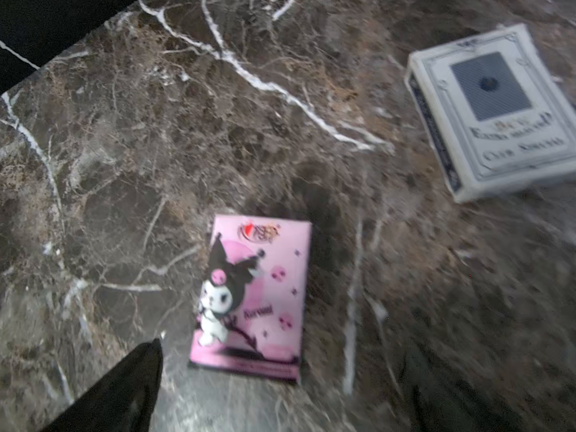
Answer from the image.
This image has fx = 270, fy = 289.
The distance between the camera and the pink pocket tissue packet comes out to 13.0 centimetres.
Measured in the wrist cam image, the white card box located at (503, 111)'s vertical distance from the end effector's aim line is 6.3 centimetres up.
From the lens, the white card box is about 14.5 centimetres away.
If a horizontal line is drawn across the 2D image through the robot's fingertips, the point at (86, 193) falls above it.
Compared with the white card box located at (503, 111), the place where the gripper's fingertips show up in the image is lower.
